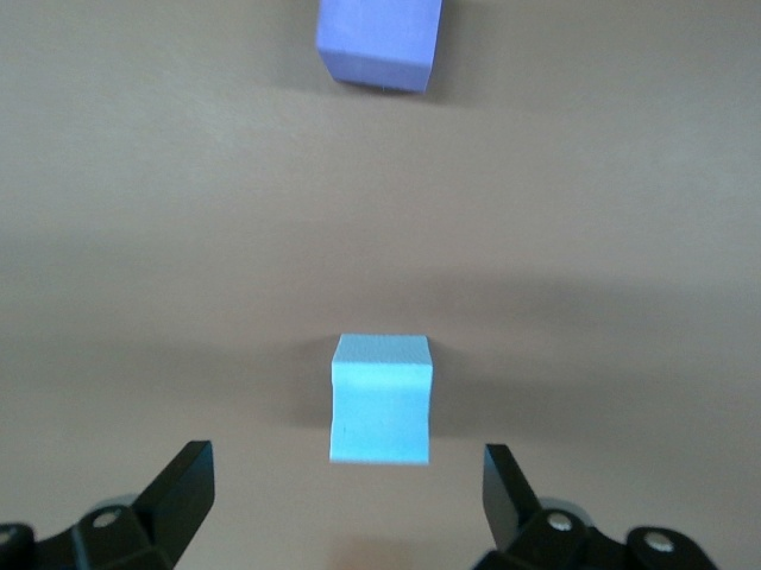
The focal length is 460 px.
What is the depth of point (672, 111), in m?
0.293
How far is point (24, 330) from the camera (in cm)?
32.5
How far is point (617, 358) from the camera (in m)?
0.324
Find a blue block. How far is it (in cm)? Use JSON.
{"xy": [382, 371], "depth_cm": 26.6}
